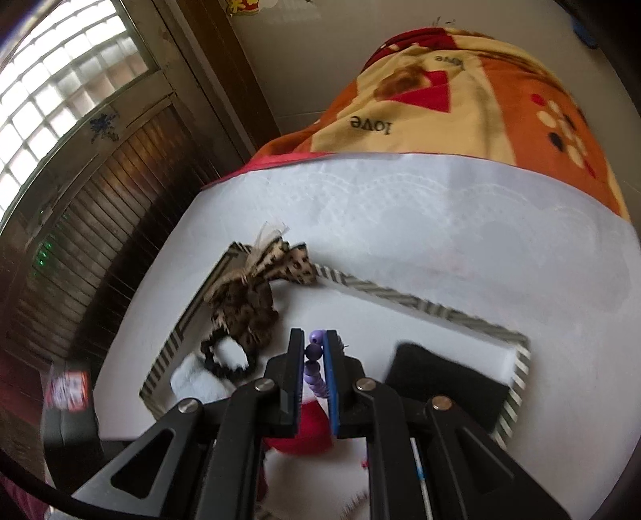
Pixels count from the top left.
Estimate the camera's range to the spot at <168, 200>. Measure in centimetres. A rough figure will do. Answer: It's 47 cm away.
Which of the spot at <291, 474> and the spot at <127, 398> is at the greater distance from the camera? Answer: It's the spot at <127, 398>.
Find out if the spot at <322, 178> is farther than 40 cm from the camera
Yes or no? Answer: No
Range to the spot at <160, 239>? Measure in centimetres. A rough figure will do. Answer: 48 cm or so.
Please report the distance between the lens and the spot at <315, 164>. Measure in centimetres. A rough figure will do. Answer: Maybe 29 cm.
